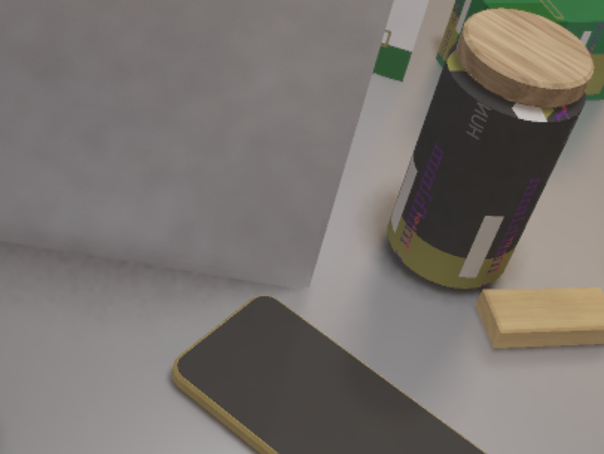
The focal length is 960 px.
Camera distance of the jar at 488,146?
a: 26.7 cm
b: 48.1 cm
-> b
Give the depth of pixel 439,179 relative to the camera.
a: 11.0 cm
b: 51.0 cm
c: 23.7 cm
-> b
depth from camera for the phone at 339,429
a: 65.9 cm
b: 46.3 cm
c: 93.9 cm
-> b
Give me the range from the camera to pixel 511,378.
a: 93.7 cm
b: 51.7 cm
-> b
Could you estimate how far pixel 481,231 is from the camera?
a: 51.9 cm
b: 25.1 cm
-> a
